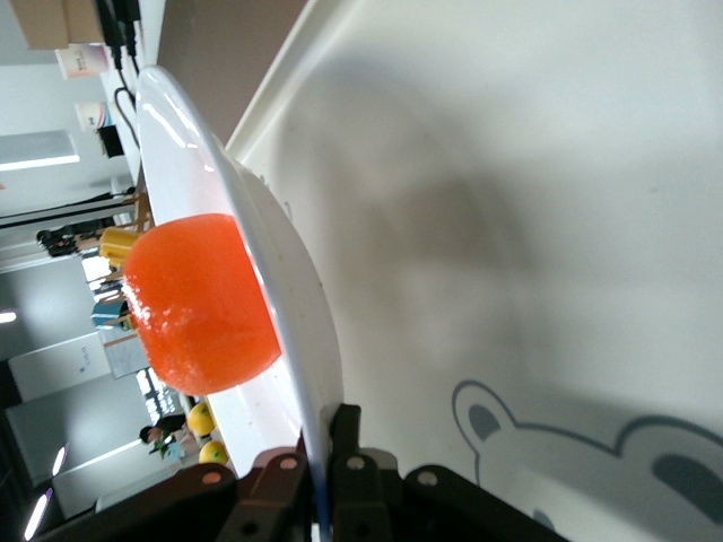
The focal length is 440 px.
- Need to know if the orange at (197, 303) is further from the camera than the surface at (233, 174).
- yes
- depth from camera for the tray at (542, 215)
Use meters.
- Its depth is about 0.116 m.
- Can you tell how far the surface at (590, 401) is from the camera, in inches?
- Its depth is about 4.7 in.
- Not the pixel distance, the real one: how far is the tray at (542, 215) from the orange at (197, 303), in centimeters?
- Around 11.4 cm, point to point.
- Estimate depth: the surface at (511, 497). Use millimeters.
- Its depth is about 159 mm.
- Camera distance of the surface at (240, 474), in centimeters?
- I'd say 25.8 cm.
